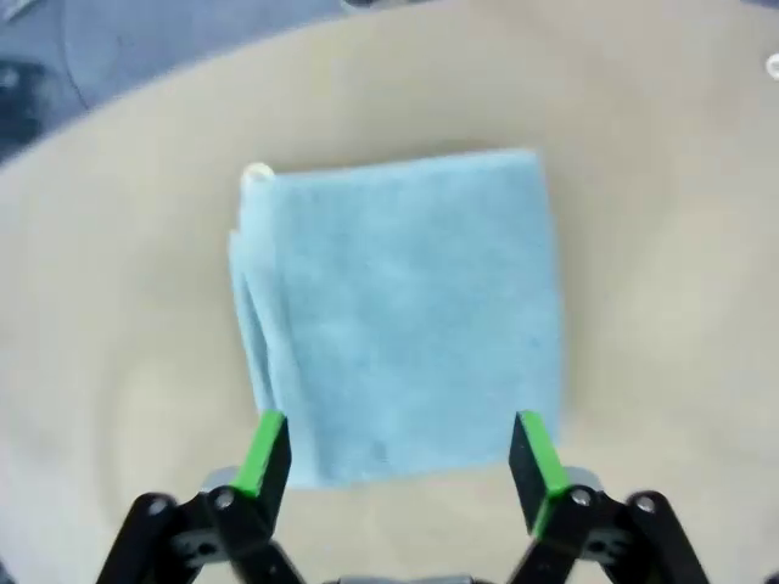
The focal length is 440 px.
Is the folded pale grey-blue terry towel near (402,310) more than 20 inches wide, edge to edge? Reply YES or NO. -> NO
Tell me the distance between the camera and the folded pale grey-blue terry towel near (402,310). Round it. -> about 10 inches
